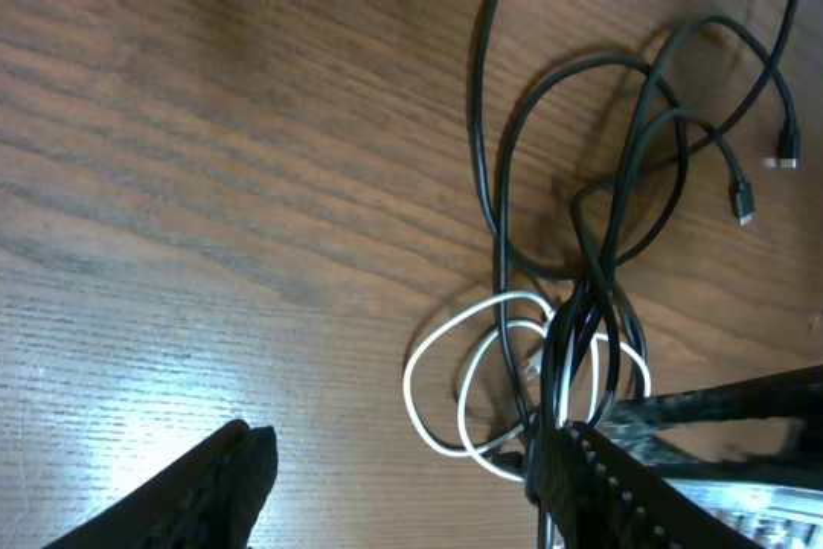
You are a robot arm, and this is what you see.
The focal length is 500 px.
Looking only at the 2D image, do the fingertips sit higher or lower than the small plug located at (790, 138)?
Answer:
lower
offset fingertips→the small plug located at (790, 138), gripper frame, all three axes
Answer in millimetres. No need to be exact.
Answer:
right 236 mm / up 15 mm / forward 239 mm
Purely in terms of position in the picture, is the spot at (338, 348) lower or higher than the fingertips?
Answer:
higher
